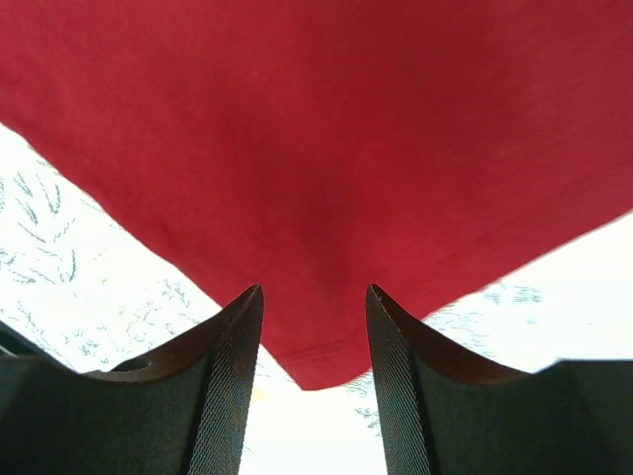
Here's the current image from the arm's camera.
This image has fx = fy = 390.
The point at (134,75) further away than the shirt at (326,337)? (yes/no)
No.
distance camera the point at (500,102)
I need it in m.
Approx. 0.139 m.
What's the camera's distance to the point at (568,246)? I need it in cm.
Approx. 16.8 cm.
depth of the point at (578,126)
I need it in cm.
Approx. 14.0 cm.
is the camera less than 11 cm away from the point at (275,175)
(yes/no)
No.
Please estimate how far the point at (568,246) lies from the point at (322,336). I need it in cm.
Approx. 12.9 cm.
